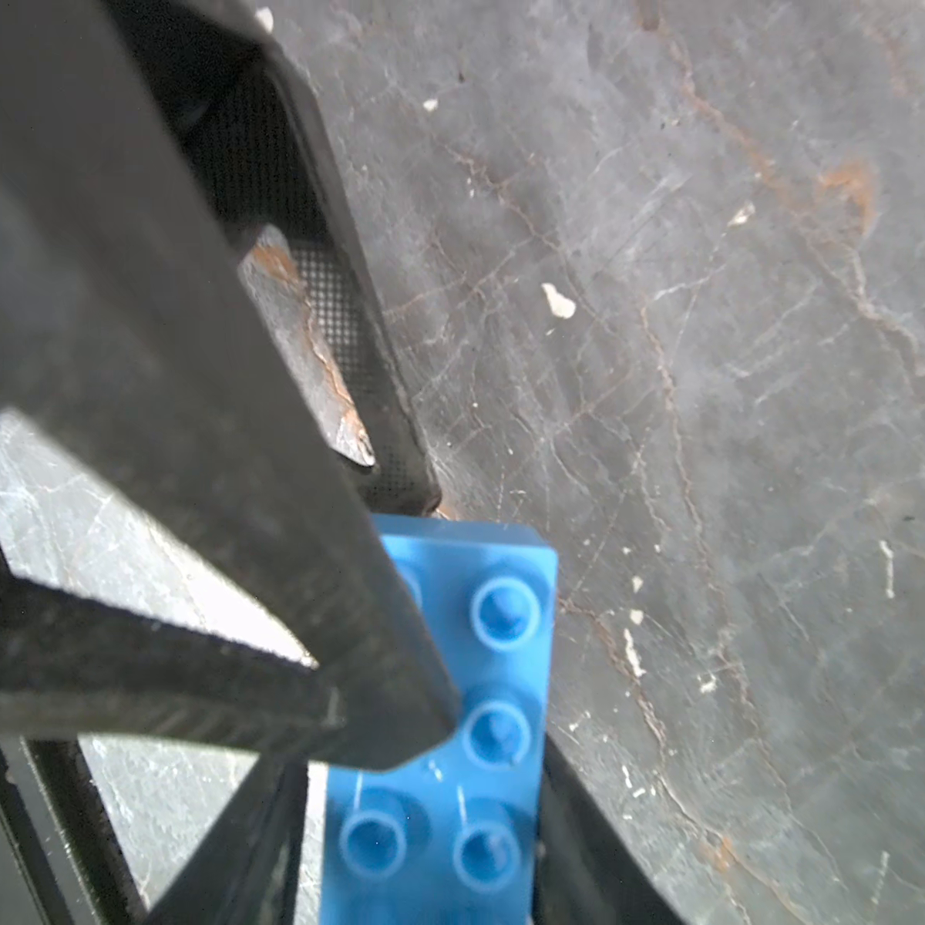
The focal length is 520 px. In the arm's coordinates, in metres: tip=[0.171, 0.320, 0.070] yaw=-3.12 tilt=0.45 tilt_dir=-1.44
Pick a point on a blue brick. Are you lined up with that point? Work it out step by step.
Blue brick: pixel (429, 830)
Going straight down, the gripper lands at: (410, 756)
Error right in the picture ≈ 0.004 m
Error up in the picture ≈ 0.001 m
Picture right, in the arm's axes = (cos(yaw), sin(yaw)) = (cos(-3.12), sin(-3.12)) = (-1.000, -0.022)
Picture up, in the arm's axes = (-sin(yaw), cos(yaw)) = (0.022, -1.000)
Move = error right × picture right + error up × picture up = 0.004 × (-1.000, -0.022) + 0.001 × (0.022, -1.000) = (-0.004, -0.001) m
Goal = tip + move = (0.171, 0.320) + (-0.004, -0.001) = (0.167, 0.319) m
Distance to move = √((-0.004)² + (-0.001)²) = 0.004 m
Lined up (within 0.02 m)? 0.004 < 0.02, so yes
